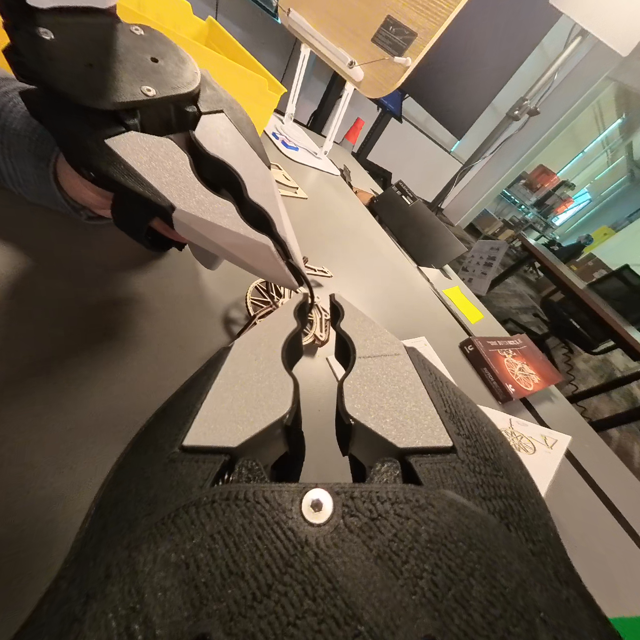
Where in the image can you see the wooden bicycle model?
[266, 299]

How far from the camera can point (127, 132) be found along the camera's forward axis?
121 mm

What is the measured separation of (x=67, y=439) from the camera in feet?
0.400

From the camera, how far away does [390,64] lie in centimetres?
43.0

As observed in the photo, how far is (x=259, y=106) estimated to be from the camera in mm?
357

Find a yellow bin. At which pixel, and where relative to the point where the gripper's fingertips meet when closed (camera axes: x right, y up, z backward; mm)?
[239, 79], offset (-95, 270, -164)

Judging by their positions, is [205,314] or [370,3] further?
[370,3]

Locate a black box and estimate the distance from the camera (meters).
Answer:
(419, 228), 0.606 meters

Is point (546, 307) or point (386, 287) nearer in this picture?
point (386, 287)

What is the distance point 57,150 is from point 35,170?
0.022 m

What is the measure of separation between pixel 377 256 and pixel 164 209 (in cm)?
36.2

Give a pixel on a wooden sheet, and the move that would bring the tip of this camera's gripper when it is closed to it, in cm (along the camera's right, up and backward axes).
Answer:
[287,181], offset (-5.2, 20.7, -27.6)

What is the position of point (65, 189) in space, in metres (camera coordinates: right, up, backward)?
(-0.157, 0.080, -0.166)

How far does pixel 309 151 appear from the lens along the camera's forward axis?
1.934ft

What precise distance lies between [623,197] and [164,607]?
7.284m

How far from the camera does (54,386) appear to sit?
0.431 ft

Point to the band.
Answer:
(310,294)

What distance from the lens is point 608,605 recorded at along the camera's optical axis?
0.225m

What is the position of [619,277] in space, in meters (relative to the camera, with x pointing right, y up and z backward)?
(2.547, 0.359, -2.286)

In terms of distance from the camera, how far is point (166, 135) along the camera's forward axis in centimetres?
14.4

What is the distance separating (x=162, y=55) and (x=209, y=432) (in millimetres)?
184

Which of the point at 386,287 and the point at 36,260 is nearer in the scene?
the point at 36,260
